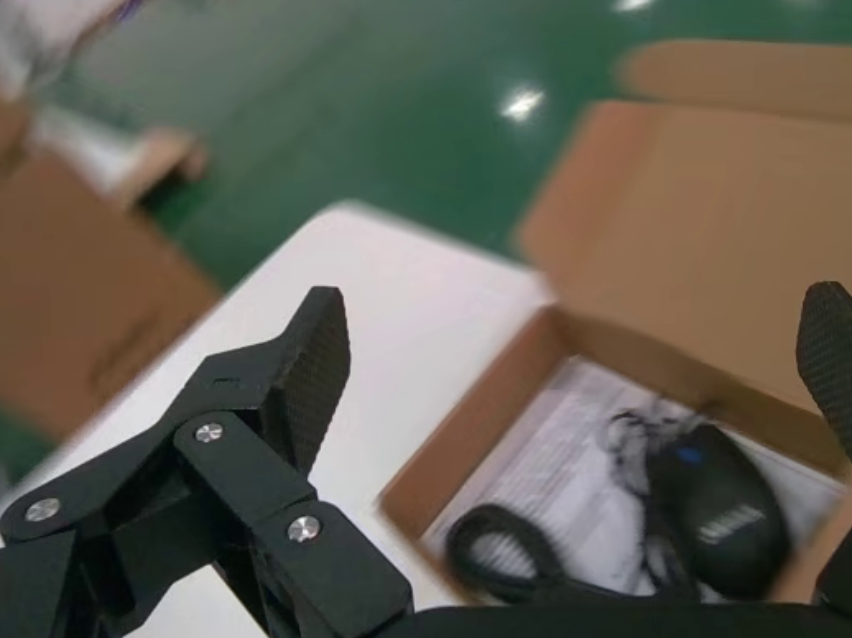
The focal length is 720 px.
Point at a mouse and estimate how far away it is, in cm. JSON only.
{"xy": [711, 492], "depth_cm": 37.4}
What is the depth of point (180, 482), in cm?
9.9
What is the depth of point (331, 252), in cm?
76.5
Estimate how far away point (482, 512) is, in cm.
44.6
